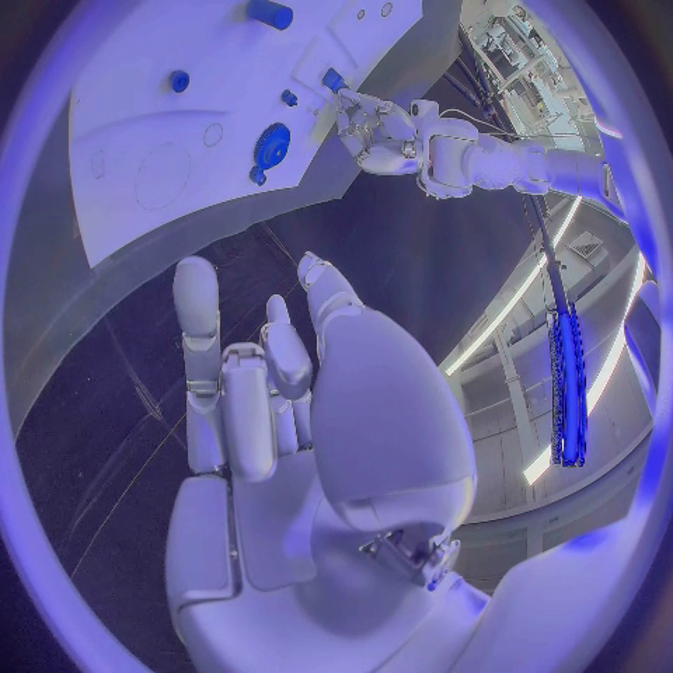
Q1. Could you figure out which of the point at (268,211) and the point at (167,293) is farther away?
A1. The point at (167,293)

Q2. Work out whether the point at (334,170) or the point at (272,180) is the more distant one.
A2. The point at (334,170)

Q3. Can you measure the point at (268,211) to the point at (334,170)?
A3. Approximately 241 millimetres

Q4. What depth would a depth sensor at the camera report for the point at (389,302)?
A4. Approximately 897 millimetres

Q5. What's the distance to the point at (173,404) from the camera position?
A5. Approximately 531 millimetres

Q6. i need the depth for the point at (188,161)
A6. Approximately 134 millimetres

